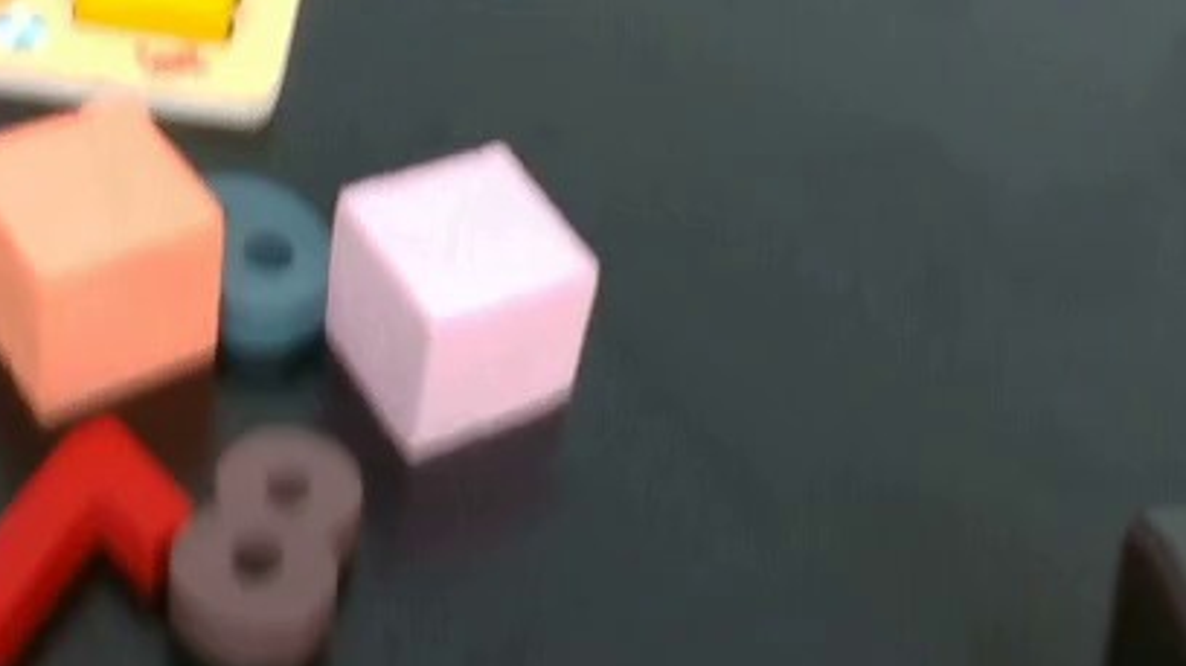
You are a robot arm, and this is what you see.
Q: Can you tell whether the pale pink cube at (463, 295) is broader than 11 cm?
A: no
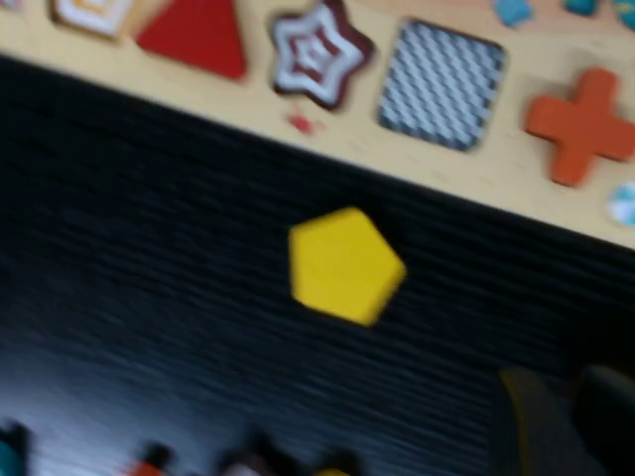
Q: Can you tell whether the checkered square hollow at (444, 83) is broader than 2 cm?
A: yes
